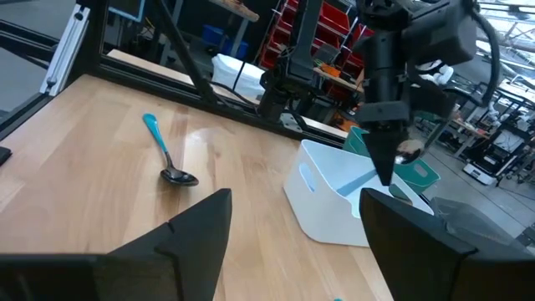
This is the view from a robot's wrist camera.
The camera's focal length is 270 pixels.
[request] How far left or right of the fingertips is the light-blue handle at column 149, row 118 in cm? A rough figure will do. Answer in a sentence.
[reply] The side offset from the fingertips to the light-blue handle at column 149, row 118 works out to 20 cm to the left.
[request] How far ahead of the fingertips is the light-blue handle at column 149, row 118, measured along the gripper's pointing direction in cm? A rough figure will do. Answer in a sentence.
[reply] In the gripper's forward direction, the gap from the tips to the light-blue handle at column 149, row 118 measures 33 cm.
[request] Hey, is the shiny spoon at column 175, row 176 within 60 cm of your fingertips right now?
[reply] yep
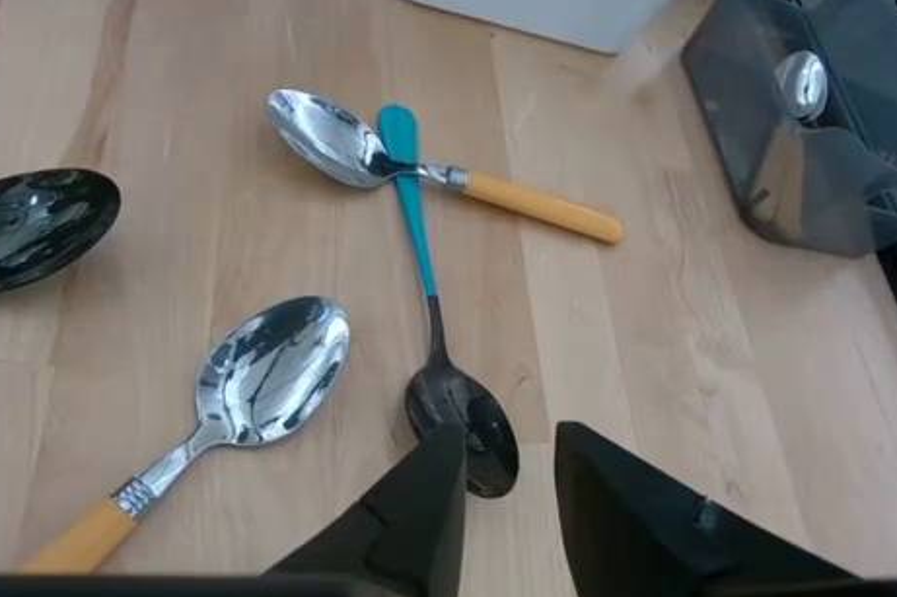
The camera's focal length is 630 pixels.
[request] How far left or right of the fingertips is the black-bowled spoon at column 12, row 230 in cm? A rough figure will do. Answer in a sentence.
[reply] The side offset from the fingertips to the black-bowled spoon at column 12, row 230 works out to 15 cm to the left.
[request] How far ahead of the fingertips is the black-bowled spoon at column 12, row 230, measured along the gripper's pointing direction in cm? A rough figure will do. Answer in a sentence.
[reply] In the gripper's forward direction, the gap from the tips to the black-bowled spoon at column 12, row 230 measures 10 cm.
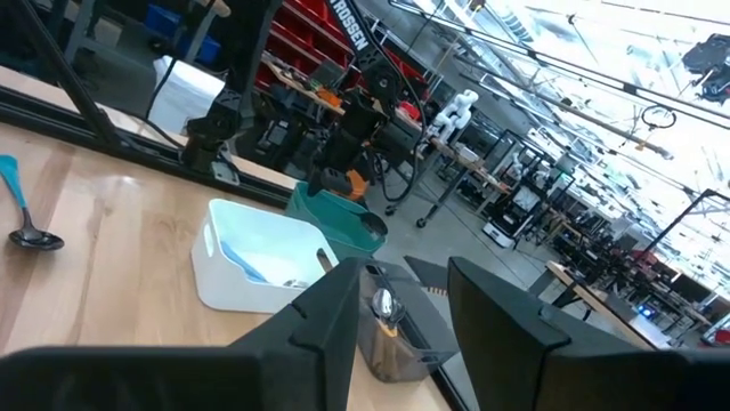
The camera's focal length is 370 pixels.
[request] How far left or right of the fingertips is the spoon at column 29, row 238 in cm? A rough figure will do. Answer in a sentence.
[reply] The side offset from the fingertips to the spoon at column 29, row 238 works out to 36 cm to the left.
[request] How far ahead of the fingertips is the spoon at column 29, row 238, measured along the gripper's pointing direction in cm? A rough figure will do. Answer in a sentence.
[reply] In the gripper's forward direction, the gap from the tips to the spoon at column 29, row 238 measures 24 cm.
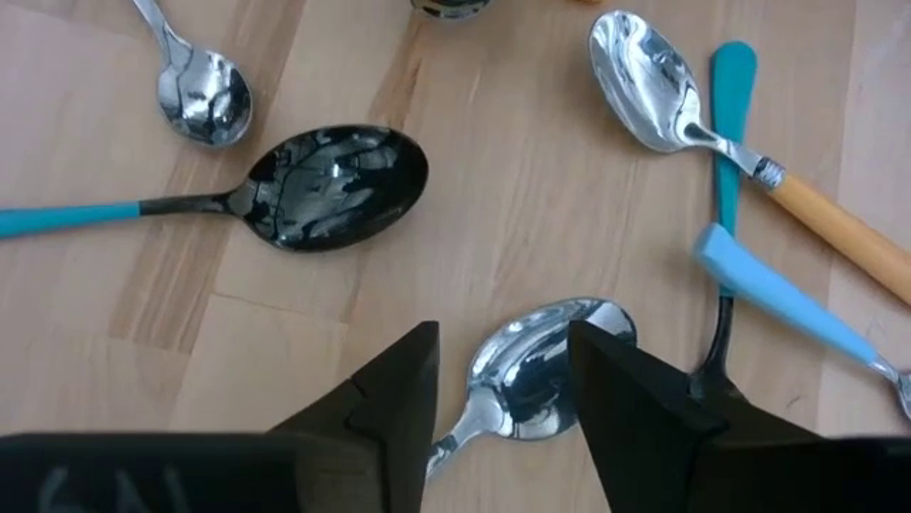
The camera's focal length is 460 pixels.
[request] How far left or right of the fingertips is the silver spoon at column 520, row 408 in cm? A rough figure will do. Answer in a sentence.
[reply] The side offset from the fingertips to the silver spoon at column 520, row 408 works out to 1 cm to the right.
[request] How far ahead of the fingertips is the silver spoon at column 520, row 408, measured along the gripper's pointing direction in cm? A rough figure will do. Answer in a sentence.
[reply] In the gripper's forward direction, the gap from the tips to the silver spoon at column 520, row 408 measures 3 cm.
